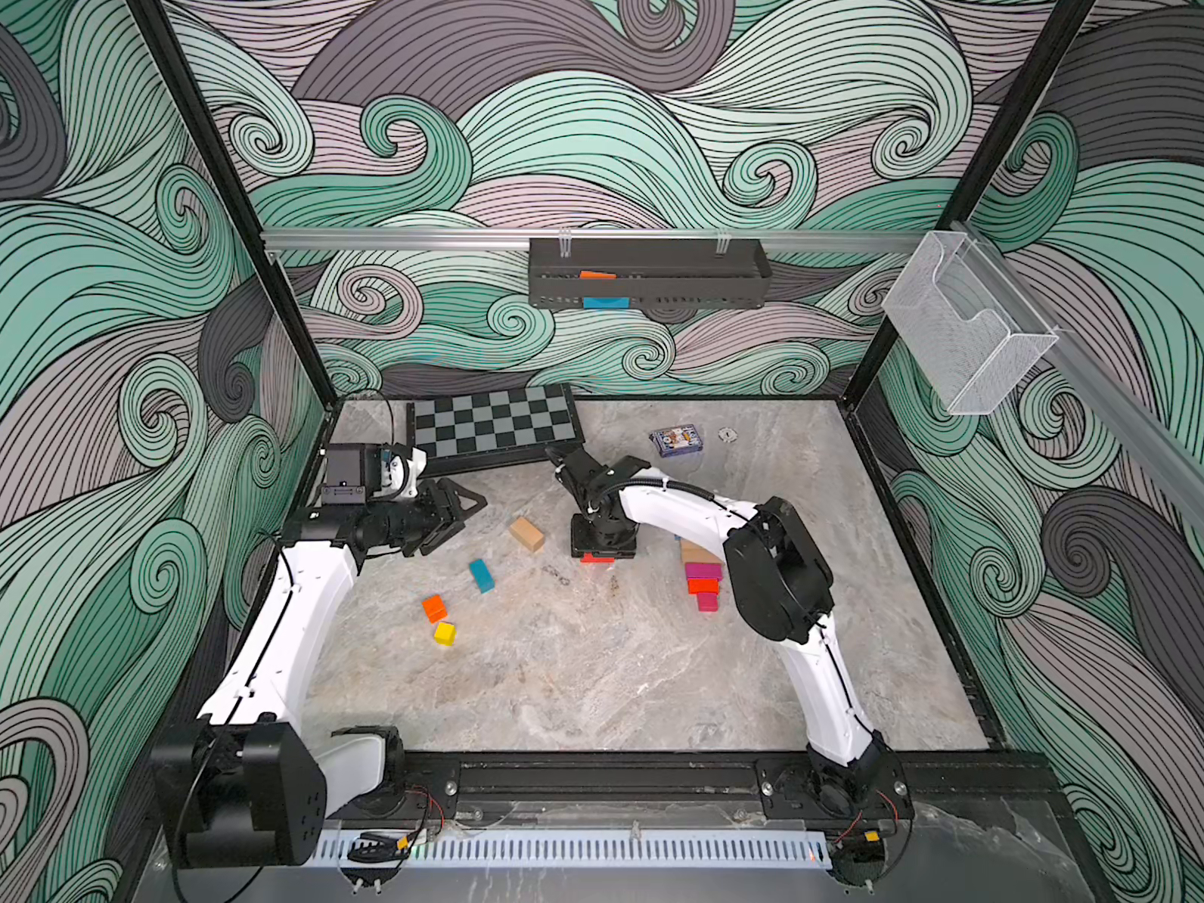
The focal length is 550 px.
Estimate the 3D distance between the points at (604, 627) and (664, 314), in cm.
62.6
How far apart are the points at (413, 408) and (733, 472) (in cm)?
68.0
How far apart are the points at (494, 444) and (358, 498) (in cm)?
49.5
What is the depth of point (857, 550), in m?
0.99
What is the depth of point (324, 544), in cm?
53.9
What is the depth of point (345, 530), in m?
0.55
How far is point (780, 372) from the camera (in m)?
1.23
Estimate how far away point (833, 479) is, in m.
1.12
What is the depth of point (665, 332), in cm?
116.0
